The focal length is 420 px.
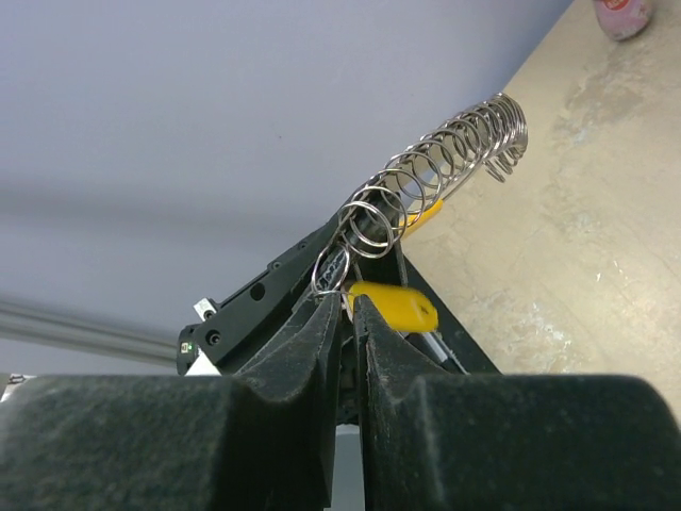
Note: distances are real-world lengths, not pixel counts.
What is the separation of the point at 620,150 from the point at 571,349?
0.722ft

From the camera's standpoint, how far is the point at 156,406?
0.033 m

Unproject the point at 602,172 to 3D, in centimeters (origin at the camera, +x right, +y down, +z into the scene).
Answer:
(27.8, -9.6, 45.0)

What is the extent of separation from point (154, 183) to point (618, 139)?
21.44 inches

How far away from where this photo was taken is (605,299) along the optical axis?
1.339ft

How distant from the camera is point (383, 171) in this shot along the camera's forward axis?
5.95 inches

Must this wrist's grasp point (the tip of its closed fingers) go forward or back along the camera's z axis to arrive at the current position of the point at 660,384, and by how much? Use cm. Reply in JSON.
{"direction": "forward", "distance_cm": 20.5}

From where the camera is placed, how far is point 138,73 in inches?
17.71

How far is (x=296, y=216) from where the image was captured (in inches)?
24.66

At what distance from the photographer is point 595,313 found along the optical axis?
0.410 meters

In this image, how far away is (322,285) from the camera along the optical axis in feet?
0.582

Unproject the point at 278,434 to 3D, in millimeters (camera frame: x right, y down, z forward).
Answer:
(-8, 21, 50)

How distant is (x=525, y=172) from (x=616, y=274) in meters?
0.174

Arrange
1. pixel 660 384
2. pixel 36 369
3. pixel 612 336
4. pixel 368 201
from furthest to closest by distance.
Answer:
pixel 36 369, pixel 612 336, pixel 660 384, pixel 368 201

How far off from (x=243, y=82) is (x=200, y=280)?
295mm

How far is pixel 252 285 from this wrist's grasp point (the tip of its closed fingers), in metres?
0.069

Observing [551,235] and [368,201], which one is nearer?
[368,201]

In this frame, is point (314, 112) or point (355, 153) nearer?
point (314, 112)

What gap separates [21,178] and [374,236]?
0.497m

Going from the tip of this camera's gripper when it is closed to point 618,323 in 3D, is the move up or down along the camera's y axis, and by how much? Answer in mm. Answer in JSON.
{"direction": "down", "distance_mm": 43}

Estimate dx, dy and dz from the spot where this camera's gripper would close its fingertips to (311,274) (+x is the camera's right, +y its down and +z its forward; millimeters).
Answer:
(-15, -10, 35)

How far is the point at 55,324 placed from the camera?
569mm

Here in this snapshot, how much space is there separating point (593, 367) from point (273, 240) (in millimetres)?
443

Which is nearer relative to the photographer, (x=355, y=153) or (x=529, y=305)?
(x=529, y=305)

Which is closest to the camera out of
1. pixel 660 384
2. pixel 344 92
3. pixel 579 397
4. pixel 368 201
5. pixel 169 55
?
pixel 579 397

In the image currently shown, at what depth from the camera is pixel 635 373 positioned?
0.370 m

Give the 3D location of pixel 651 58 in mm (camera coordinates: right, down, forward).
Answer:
(333, -222, 451)
